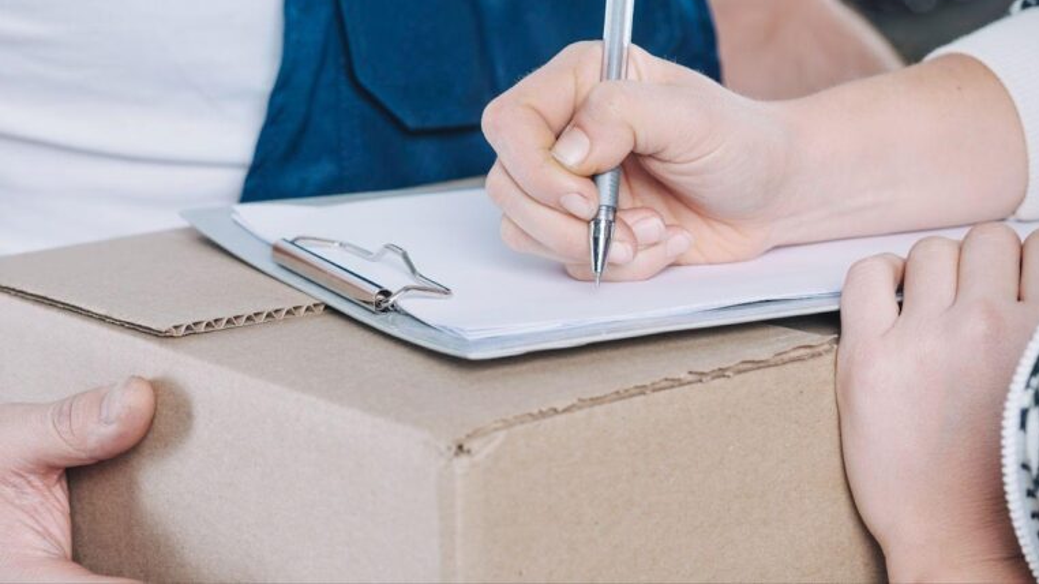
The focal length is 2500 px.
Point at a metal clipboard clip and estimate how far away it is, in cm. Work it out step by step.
Position in the image: (351, 279)
Edge pixels: (272, 250), (449, 295)
Size in the image = √((449 − 272)² + (295 − 250)²) = 183 px
Actual size ≈ 5.4 cm
Depth = focal length × actual size / size in the image = 2500 × 5.4 / 183 = 73.8 cm
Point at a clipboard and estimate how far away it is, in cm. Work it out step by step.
Position in the image: (443, 341)
Edge pixels: (180, 213), (833, 307)
Size in the image = √((833 − 180)² + (307 − 213)²) = 660 px
Actual size ≈ 19.0 cm
Depth = focal length × actual size / size in the image = 2500 × 19.0 / 660 = 72.0 cm
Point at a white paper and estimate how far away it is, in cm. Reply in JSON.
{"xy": [556, 294], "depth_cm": 74.1}
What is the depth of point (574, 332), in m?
0.689
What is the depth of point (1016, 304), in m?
0.728
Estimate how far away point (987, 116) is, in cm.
86.9
